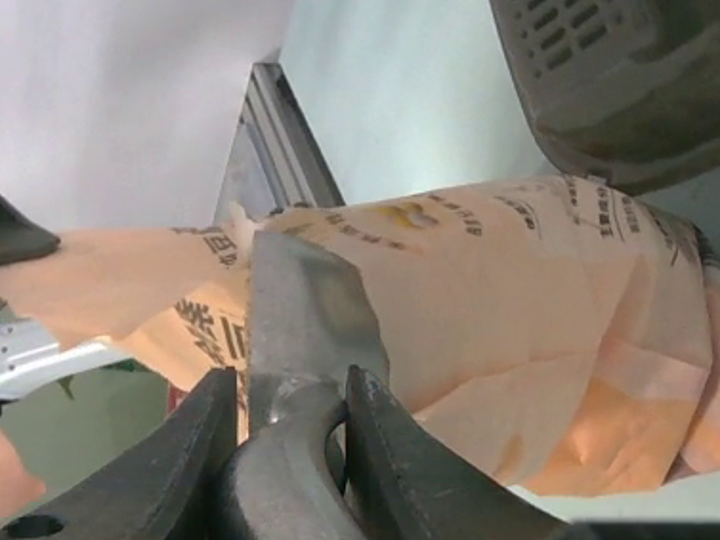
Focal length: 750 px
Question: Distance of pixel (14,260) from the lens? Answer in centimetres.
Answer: Depth: 30.2 centimetres.

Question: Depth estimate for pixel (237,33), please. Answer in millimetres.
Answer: Maybe 800 millimetres.

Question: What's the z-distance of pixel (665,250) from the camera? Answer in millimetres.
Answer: Roughly 272 millimetres.

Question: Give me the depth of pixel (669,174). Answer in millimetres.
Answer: About 271 millimetres.

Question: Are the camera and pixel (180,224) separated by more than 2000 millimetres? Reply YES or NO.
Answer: NO.

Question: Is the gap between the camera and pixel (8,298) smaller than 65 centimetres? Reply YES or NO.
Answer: YES.

